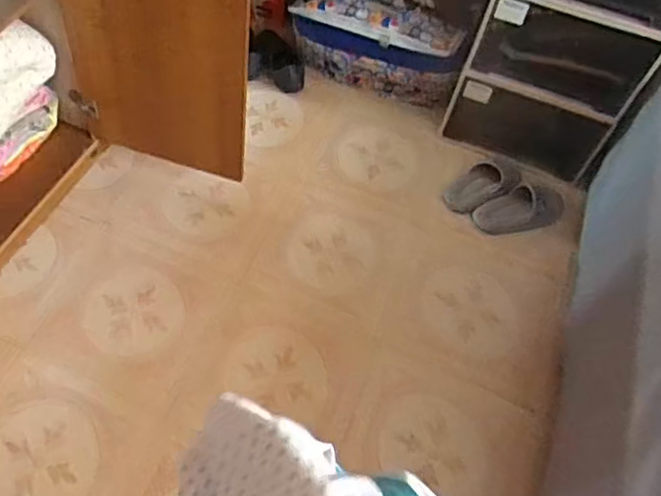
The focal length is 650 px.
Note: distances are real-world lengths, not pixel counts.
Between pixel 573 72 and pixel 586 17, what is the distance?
148 mm

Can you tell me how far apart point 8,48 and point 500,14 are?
127.4 cm

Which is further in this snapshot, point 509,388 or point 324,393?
point 509,388

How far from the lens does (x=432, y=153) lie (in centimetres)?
213.4

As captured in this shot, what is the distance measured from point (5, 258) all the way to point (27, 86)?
1.502 feet

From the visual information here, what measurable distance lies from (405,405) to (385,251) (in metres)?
0.442

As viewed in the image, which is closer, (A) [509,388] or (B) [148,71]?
(B) [148,71]

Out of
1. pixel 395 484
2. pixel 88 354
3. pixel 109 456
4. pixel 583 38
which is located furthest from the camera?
pixel 583 38

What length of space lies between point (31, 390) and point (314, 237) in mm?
831

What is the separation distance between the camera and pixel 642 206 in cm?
155.2

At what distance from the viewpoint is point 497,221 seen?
202.9 cm

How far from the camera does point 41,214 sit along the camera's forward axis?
5.698 feet

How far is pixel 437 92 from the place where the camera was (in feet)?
6.841

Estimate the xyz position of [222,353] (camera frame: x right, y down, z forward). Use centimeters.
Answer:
(-27.9, 26.1, 165.6)

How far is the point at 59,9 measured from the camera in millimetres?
1490

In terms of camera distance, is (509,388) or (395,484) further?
(509,388)

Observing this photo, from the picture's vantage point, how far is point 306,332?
1686mm

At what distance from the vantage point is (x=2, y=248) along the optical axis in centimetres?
165.8

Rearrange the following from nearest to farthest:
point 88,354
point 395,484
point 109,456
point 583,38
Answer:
1. point 395,484
2. point 109,456
3. point 88,354
4. point 583,38

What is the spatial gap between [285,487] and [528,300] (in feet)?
5.437

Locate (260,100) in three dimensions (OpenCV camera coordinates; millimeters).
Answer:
(-238, -497, 2125)

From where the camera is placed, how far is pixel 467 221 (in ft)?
6.645

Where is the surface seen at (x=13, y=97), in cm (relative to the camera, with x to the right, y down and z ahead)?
(-79.9, -37.9, 154.0)
